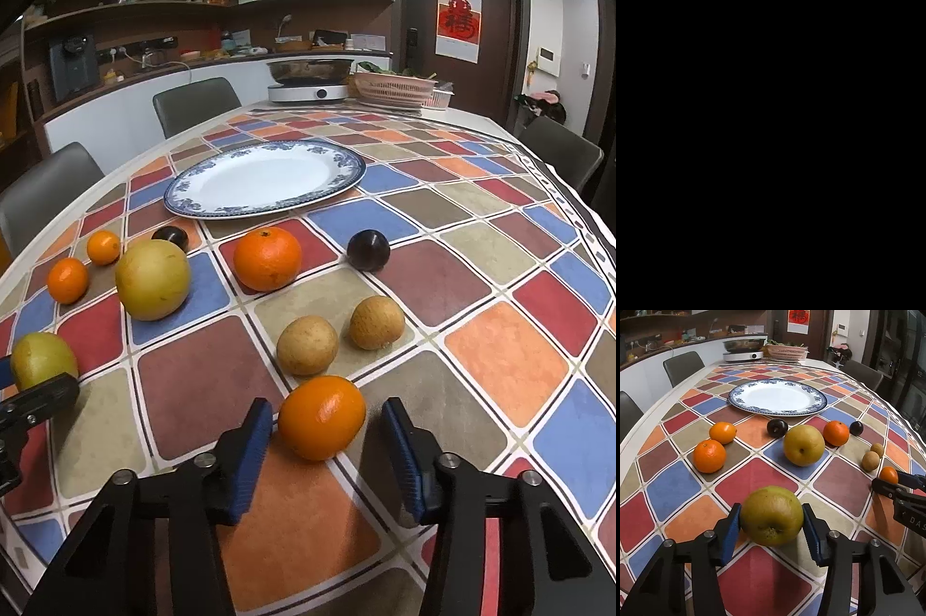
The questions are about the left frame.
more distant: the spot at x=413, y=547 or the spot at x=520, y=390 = the spot at x=520, y=390
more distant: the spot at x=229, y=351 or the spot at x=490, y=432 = the spot at x=229, y=351
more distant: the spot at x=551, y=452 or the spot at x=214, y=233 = the spot at x=214, y=233
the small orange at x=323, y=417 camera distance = 9.7 cm
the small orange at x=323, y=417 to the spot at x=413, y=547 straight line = 6.7 cm
